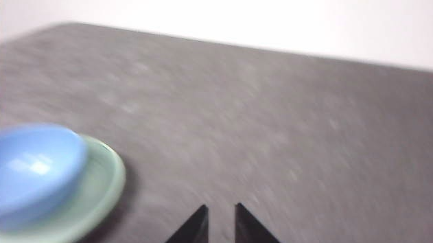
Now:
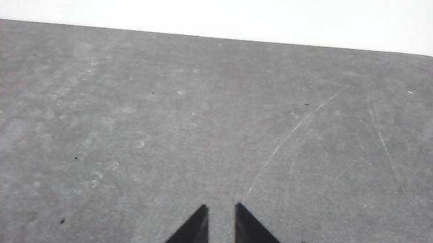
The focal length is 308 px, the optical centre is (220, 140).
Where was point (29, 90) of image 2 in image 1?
[205, 109]
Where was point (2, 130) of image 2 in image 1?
[185, 145]
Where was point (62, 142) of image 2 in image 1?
[229, 164]
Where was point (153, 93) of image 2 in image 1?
[308, 125]
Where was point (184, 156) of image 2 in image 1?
[337, 200]
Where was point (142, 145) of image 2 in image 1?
[296, 179]
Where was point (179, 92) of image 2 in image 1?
[334, 126]
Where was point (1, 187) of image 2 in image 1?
[184, 197]
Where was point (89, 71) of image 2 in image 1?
[252, 95]
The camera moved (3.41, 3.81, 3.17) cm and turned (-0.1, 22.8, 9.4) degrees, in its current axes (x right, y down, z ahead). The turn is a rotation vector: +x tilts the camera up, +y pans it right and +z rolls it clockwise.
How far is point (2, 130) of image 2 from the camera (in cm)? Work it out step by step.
Same point in image 1: (185, 145)
Lens distortion: small
Corrected for the turn = (185, 145) rotated by (0.1, -22.8, -9.4) degrees = (49, 163)
Disparity in x = 49 − 2 = 47 px
Pixels from centre = 49 − 220 = -171 px
Depth = (focal length × move right − pixels from centre × move ahead) / disparity = (308 × 3.41 − (-171) × 3.17) / 47 = (1050.28 − (-542.07)) / 47 = 1592.35 / 47 = 33.9 cm
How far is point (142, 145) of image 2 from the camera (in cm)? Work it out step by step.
Same point in image 1: (296, 179)
Lens distortion: small
Corrected for the turn = (296, 179) rotated by (0.1, -22.8, -9.4) degrees = (177, 175)
Disparity in x = 177 − 142 = 35 px
Pixels from centre = 177 − 220 = -43 px
Depth = (focal length × move right − pixels from centre × move ahead) / disparity = (308 × 3.41 − (-43) × 3.17) / 35 = (1050.28 − (-136.31)) / 35 = 1186.59 / 35 = 33.9 cm
